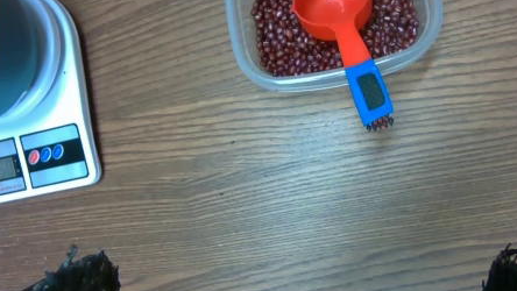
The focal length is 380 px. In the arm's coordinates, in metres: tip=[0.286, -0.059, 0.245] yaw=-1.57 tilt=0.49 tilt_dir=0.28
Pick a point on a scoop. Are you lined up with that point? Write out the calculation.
Scoop: at (332, 1)
Going straight down, the gripper lands at: (346, 188)
Gap right in the picture ≈ -0.010 m
Gap up in the picture ≈ 0.165 m
Picture right, in the arm's axes = (cos(yaw), sin(yaw)) = (cos(-1.57), sin(-1.57)) = (0.001, -1.000)
Picture up, in the arm's axes = (-sin(yaw), cos(yaw)) = (1.000, 0.001)
Move = gap right · picture right + gap up · picture up = -0.010 · (0.001, -1.000) + 0.165 · (1.000, 0.001) = (0.165, 0.010) m
Goal = tip + move = (0.286, -0.059) + (0.165, 0.010) = (0.451, -0.049) m
Length of the move = √(0.165² + 0.010²) = 0.165 m
Lined up (within 0.02 m)? 0.165 ≥ 0.02, so no
